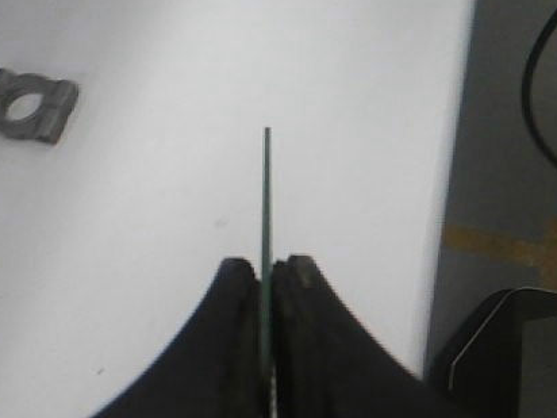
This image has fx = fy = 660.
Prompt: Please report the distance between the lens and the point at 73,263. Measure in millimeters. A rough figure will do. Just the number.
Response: 347

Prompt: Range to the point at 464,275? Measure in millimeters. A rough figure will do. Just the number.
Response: 1094

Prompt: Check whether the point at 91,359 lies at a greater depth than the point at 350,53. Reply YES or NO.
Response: NO

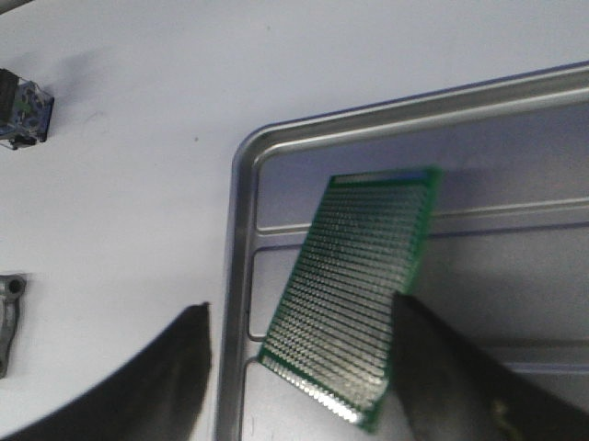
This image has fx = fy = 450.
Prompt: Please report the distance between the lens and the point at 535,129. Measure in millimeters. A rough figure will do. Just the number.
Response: 166

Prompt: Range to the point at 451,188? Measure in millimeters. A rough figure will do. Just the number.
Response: 171

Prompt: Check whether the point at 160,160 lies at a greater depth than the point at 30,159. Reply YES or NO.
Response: NO

